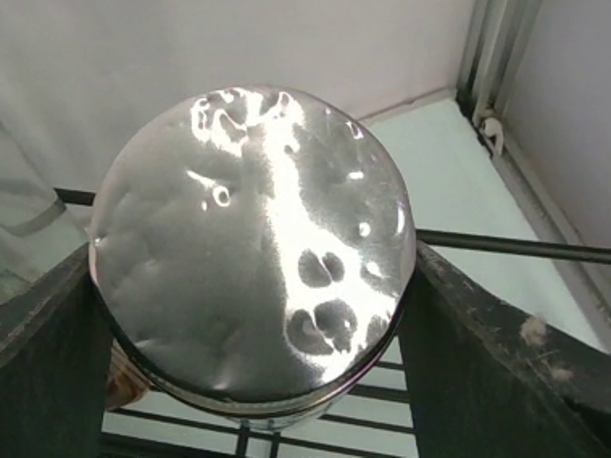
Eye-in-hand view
distance from camera to the point at <544, 308>: 47 cm.
camera proximity the point at <518, 397> vs the point at <584, 176>: The point at <518, 397>.
camera-nearest of the point at <58, 368> and the point at <403, 450>: The point at <58, 368>.
depth reading for the point at <318, 57>: 48 cm.
the point at <553, 176> camera depth: 53 cm.
straight-line distance the point at <544, 308> to the point at <518, 397>: 41 cm.
3D distance between the point at <553, 176> and the point at <318, 57>: 20 cm.
d(the point at <403, 450>, the point at <58, 368>): 36 cm.
